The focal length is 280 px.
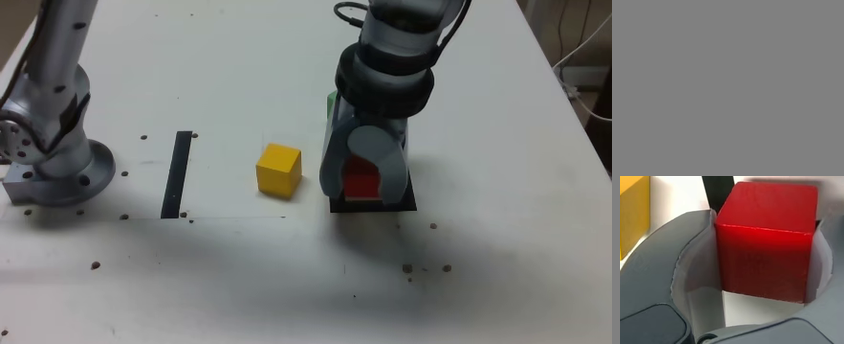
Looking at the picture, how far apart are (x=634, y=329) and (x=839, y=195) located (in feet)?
0.423

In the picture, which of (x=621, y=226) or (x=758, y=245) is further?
(x=621, y=226)

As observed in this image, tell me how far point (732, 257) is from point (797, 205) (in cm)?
3.5

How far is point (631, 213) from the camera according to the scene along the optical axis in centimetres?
15.3

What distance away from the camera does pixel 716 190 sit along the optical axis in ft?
0.540

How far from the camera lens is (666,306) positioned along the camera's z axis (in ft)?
0.249

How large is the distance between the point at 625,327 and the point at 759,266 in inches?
2.49

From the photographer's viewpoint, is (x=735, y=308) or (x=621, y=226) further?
(x=735, y=308)

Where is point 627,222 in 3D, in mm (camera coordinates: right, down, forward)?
(-57, -21, 151)

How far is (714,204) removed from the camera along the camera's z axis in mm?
170

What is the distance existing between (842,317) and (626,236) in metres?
0.124

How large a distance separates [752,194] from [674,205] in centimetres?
6.4

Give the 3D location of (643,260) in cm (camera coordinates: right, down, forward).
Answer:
(-2.9, 0.0, 9.2)

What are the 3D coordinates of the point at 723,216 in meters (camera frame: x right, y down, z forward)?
(-0.004, -0.018, 0.117)

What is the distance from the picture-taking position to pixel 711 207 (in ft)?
0.564

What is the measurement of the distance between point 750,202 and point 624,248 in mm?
77

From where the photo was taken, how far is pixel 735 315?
0.737 feet

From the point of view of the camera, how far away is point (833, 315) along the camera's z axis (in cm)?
6.6

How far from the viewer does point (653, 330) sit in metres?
0.070

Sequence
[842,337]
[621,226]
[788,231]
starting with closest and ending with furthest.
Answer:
[842,337] → [788,231] → [621,226]

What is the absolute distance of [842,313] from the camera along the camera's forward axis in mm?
66

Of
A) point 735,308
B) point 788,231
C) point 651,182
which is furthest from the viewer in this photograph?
point 735,308

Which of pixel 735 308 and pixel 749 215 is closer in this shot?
pixel 749 215
